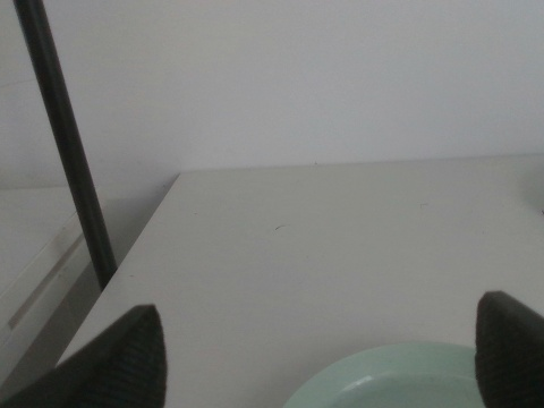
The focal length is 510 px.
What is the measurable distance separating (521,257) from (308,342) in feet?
0.660

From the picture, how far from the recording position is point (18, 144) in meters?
0.676

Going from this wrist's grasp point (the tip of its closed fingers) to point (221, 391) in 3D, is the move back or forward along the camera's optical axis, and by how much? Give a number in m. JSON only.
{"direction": "forward", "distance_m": 0.208}

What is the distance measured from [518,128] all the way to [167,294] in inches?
17.47

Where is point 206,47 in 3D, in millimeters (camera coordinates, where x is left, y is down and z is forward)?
(73, -178, 590)

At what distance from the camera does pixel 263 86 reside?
60.5 centimetres

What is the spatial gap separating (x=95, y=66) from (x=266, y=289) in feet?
1.189

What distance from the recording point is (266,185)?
2.012 ft

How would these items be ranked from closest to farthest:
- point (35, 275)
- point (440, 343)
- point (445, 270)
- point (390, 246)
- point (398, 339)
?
1. point (440, 343)
2. point (398, 339)
3. point (445, 270)
4. point (390, 246)
5. point (35, 275)

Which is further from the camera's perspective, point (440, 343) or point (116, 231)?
point (116, 231)

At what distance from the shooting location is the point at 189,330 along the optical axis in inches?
15.13

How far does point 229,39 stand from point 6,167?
34.4 cm

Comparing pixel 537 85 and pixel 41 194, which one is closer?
pixel 537 85

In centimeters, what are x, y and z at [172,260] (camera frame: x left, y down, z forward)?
(9.1, 5.2, 48.1)

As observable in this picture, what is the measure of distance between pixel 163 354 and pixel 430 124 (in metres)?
0.546

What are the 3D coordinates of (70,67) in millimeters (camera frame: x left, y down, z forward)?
(232, -159, 621)

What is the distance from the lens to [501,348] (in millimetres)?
101

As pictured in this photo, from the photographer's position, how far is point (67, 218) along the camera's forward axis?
1.903ft

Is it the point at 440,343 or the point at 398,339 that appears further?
the point at 398,339

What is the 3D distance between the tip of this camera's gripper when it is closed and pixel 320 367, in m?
0.230

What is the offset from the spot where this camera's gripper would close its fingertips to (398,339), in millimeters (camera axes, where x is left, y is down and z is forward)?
(-73, 64, 229)

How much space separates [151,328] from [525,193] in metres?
0.507

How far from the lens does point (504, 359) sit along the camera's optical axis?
0.099 metres

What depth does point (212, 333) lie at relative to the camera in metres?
0.378

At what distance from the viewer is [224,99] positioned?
2.030 feet

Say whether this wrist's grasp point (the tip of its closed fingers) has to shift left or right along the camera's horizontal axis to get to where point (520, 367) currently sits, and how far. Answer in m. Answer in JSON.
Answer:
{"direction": "right", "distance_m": 0.033}

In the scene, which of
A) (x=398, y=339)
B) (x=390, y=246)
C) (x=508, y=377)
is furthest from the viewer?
(x=390, y=246)
